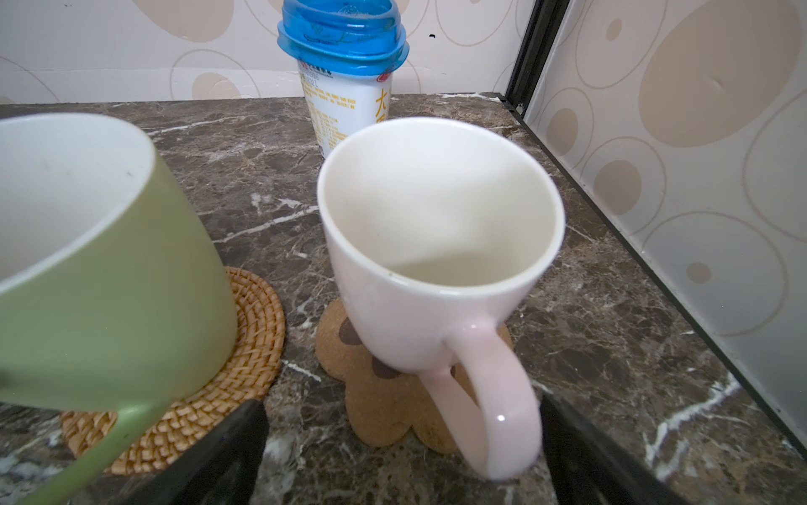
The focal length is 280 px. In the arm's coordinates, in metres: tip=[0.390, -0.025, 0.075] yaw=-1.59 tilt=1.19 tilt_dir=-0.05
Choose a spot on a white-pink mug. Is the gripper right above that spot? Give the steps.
White-pink mug: pixel (393, 314)
Spot straight below the gripper: (395, 447)
Gap right in the image: about -0.005 m
Gap up in the image: about 0.017 m
Image right, in the arm's axes = (cos(yaw), sin(yaw)) = (cos(-1.59), sin(-1.59)) = (-0.019, -1.000)
Image up, in the arm's axes = (-sin(yaw), cos(yaw)) = (1.000, -0.019)
Move = gap right * image right + gap up * image up = -0.005 * (-0.019, -1.000) + 0.017 * (1.000, -0.019) = (0.017, 0.005) m
Target = tip + move = (0.390, -0.025) + (0.017, 0.005) = (0.407, -0.020) m
Length of the move = sqrt(0.017^2 + 0.005^2) = 0.018 m
Lined up (within 0.02 m)? 0.018 < 0.02, so yes
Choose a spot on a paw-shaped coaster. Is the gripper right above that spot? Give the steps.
Paw-shaped coaster: pixel (383, 410)
Spot straight below the gripper: (395, 447)
Gap right in the image: about -0.007 m
Gap up in the image: about 0.015 m
Image right, in the arm's axes = (cos(yaw), sin(yaw)) = (cos(-1.59), sin(-1.59)) = (-0.019, -1.000)
Image up, in the arm's axes = (-sin(yaw), cos(yaw)) = (1.000, -0.019)
Move = gap right * image right + gap up * image up = -0.007 * (-0.019, -1.000) + 0.015 * (1.000, -0.019) = (0.015, 0.007) m
Target = tip + move = (0.390, -0.025) + (0.015, 0.007) = (0.405, -0.018) m
Length of the move = sqrt(0.015^2 + 0.007^2) = 0.017 m
Lined up (within 0.02 m)? 0.017 < 0.02, so yes
